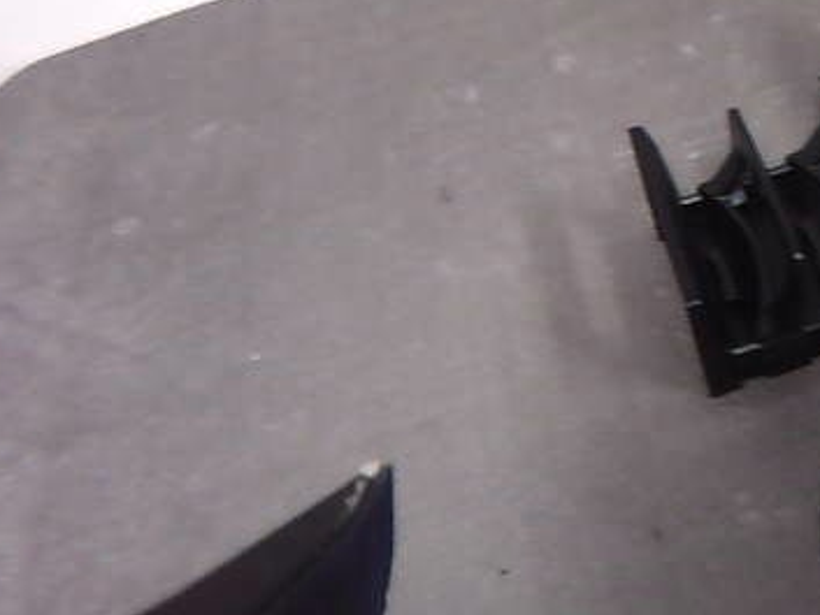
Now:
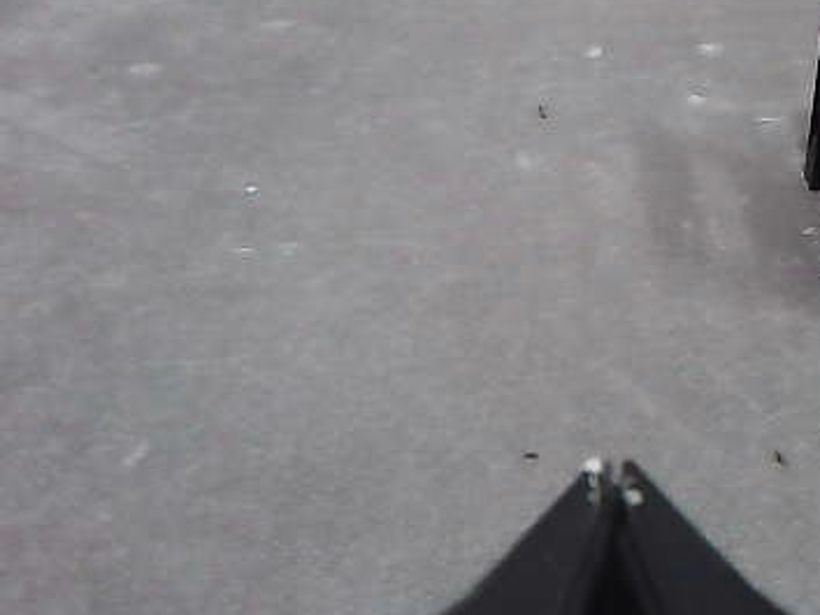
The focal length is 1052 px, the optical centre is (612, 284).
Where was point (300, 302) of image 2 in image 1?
[325, 469]
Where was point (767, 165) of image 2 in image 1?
[624, 218]
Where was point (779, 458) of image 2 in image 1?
[656, 533]
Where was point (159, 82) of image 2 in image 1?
[143, 241]
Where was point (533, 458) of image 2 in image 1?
[506, 573]
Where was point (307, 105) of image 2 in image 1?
[264, 239]
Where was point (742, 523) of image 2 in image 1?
[637, 594]
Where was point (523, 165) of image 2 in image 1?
[443, 270]
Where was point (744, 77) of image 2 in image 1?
[596, 99]
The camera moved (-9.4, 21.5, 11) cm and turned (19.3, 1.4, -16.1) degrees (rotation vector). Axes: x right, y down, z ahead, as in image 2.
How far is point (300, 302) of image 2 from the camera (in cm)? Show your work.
Match in image 1: (325, 469)
Lens distortion: small
With the camera's turn undone = (325, 469) rotated by (-19.3, -1.4, 16.1) degrees = (165, 763)
Shift in y = 763 − 302 = 461 px
Pixels from centre = 763 − 284 = 479 px
Depth = (focal length × move down − pixels from centre × move ahead) / shift = (1052 × 21.5 − 479 × 11) / 461 = (22618 − 5269) / 461 = 17349 / 461 = 37.6 cm
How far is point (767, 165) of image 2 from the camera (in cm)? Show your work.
Match in image 1: (624, 218)
Lens distortion: small
With the camera's turn undone = (624, 218) rotated by (-19.3, -1.4, 16.1) degrees = (566, 578)
Shift in y = 578 − 165 = 413 px
Pixels from centre = 578 − 284 = 294 px
Depth = (focal length × move down − pixels from centre × move ahead) / shift = (1052 × 21.5 − 294 × 11) / 413 = (22618 − 3234) / 413 = 19384 / 413 = 46.9 cm
